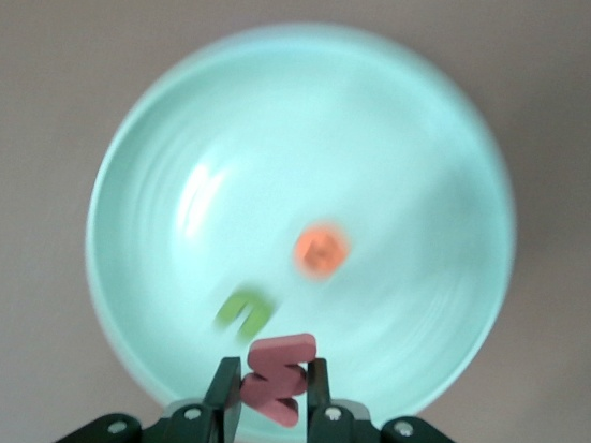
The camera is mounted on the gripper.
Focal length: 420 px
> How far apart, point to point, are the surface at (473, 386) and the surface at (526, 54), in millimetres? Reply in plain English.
~179mm
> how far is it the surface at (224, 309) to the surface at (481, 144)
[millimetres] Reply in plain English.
It comes to 148mm.
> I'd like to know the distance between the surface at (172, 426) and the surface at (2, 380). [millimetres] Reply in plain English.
Looks like 188mm.
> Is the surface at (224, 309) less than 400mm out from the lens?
yep
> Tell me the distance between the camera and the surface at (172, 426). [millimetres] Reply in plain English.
About 112mm from the camera.
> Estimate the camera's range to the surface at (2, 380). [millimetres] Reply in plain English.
It's about 238mm away.
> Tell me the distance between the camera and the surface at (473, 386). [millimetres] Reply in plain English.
233mm from the camera.
